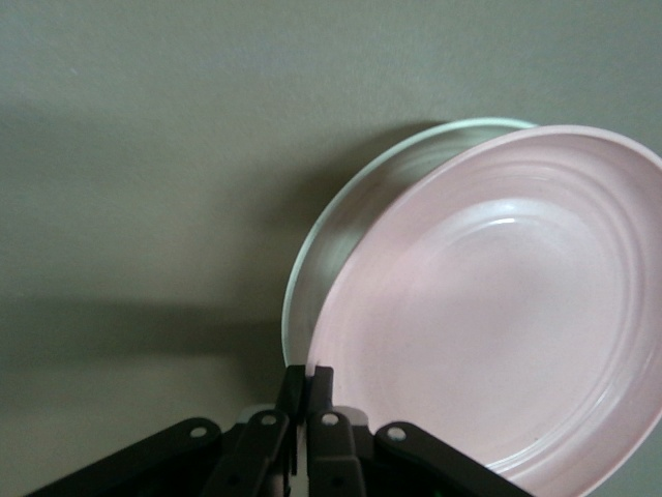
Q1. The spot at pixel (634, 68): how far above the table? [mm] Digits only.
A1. 0

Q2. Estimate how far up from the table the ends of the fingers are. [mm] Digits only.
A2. 52

